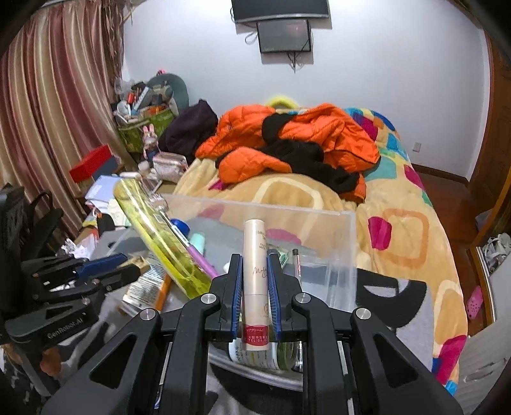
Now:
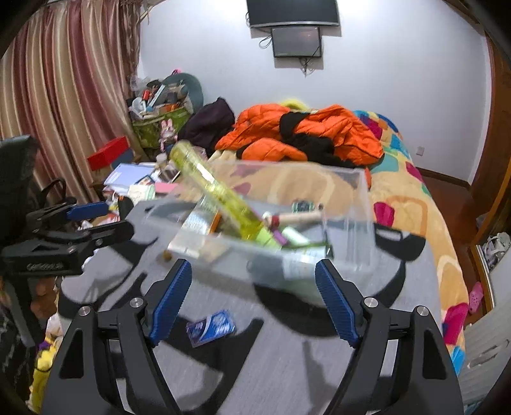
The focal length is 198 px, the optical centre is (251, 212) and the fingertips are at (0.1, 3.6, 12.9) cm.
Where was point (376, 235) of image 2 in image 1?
[364, 289]
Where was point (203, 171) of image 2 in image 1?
[146, 219]
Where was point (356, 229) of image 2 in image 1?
[340, 282]
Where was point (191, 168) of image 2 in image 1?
[135, 212]
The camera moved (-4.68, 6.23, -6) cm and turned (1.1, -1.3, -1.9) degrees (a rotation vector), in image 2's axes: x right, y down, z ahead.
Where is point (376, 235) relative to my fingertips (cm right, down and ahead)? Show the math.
Match in image 1: (364, 289)
Lens distortion: too large to triangulate
Estimated depth ≈ 23.1 cm
Right of the camera ≈ 17.1 cm
Down from the camera ≈ 3.1 cm
Offset = (right, down, depth) − fingertips = (17.1, 3.1, 23.1) − (0.1, 3.6, 12.9) = (17.0, -0.5, 10.2) cm
Would closing now pinch that exact spot? no
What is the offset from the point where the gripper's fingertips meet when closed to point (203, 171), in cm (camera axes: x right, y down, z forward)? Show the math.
Match in image 1: (146, 219)
Lens distortion: too large to triangulate
Estimated depth ≈ 25.2 cm
Right of the camera ≈ -6.3 cm
Down from the camera ≈ -5.4 cm
Offset = (right, down, depth) − fingertips = (-6.3, -5.4, 25.2) − (0.1, 3.6, 12.9) = (-6.4, -9.0, 12.3) cm
Would closing now pinch that exact spot? no
